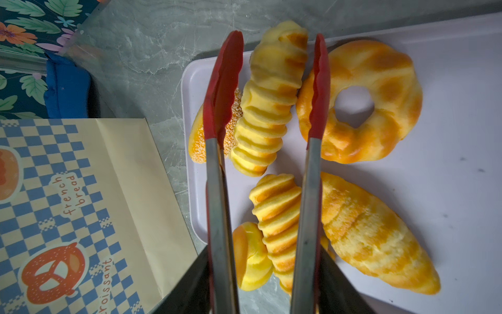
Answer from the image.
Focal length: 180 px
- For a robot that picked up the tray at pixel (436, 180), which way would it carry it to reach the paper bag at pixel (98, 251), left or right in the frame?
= left
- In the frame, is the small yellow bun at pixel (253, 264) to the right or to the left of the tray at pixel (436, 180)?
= left
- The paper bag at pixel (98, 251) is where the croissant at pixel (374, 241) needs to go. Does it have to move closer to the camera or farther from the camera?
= farther
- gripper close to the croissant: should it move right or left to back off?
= left
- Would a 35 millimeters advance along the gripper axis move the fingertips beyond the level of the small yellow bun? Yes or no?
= No
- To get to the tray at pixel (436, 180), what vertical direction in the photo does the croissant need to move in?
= up
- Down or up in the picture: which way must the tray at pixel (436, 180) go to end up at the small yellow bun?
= down
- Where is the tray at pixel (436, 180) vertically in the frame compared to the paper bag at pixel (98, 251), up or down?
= up
